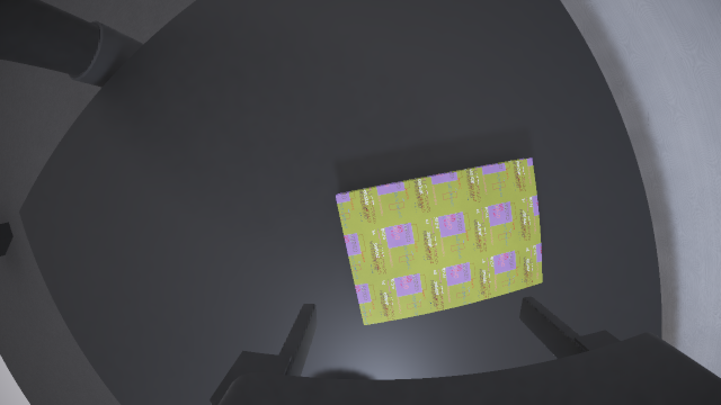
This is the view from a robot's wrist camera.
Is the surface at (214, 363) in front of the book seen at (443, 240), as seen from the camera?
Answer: no
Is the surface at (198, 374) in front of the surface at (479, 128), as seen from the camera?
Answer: no
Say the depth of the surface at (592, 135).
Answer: 27.5 cm
